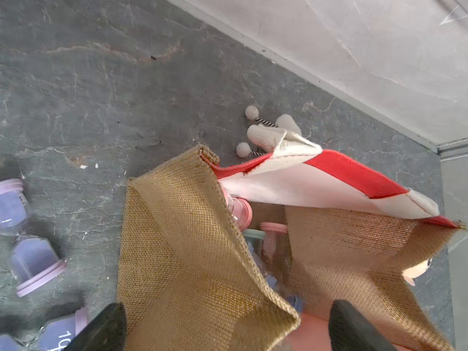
Left of the end effector or right of it, where's the bag located at (209, 319)?

left

Along the gripper's pointing direction, would the bag located at (209, 319) lie beyond a 0.96 inches advance?

yes

